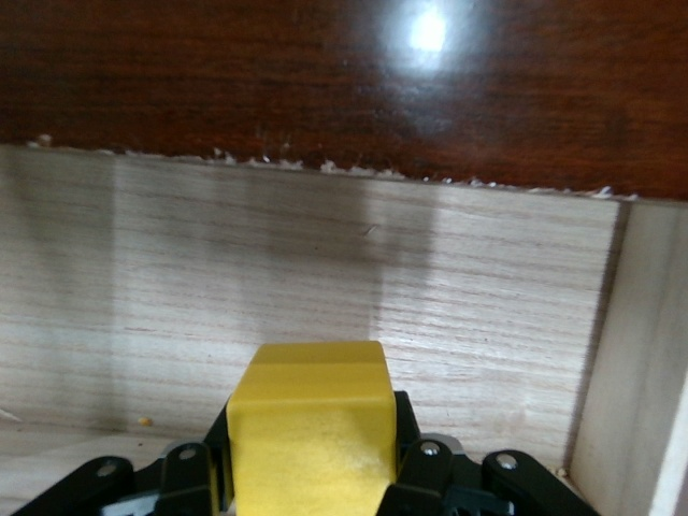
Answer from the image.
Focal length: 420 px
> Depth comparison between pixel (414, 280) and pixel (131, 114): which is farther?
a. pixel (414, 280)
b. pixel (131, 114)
a.
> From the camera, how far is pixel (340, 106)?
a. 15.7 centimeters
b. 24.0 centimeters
a.
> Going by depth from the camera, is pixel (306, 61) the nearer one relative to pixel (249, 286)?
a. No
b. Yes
b.
